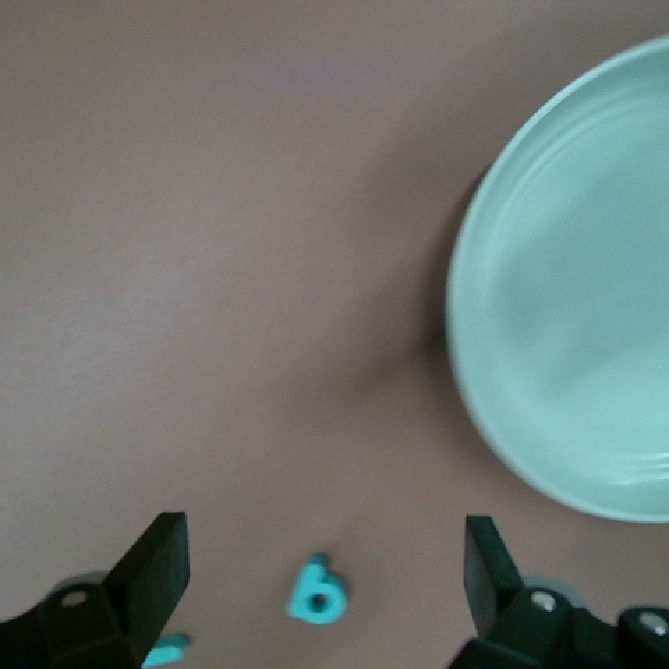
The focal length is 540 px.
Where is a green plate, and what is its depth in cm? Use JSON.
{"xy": [613, 349], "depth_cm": 24.1}
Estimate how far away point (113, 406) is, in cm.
24.7
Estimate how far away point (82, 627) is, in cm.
10.0
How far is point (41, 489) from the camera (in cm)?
25.5
